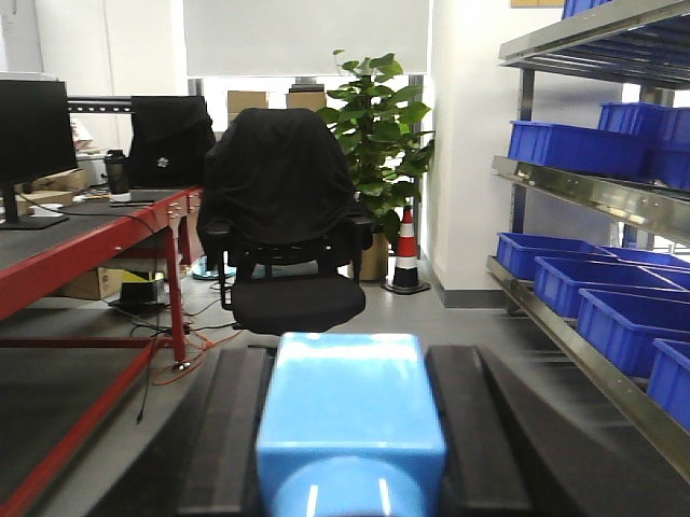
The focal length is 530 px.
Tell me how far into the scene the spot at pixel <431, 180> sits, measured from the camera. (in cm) Depth: 328.1 centimetres.
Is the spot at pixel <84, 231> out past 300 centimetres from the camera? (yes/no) no
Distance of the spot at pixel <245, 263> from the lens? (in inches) 86.6 inches, roughly.
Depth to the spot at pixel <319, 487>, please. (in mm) Maybe 75 millimetres.
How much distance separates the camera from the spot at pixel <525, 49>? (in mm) 2157 millimetres from the camera.
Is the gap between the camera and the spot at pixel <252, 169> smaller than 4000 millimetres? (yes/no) yes
